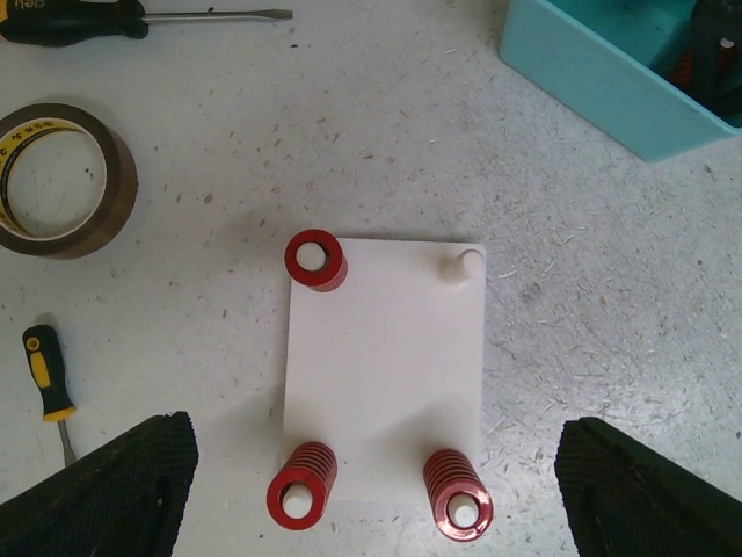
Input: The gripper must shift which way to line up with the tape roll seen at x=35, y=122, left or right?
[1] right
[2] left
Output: [2]
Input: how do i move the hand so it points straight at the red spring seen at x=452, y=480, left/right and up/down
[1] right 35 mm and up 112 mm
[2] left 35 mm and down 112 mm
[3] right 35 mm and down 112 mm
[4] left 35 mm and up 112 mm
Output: [3]
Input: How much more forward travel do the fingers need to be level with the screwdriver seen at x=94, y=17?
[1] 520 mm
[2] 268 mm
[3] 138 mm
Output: [2]
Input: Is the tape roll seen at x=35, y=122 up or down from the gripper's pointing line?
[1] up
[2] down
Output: [1]
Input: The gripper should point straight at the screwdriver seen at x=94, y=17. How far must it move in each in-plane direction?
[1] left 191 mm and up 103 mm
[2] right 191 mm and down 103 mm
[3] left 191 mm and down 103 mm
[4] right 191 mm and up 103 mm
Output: [1]
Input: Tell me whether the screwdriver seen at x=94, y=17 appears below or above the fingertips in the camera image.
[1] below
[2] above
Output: [2]
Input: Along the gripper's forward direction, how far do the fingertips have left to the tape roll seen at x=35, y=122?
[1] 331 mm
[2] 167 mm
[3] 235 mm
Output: [3]
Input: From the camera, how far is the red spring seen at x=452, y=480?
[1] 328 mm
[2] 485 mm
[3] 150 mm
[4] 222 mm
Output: [4]
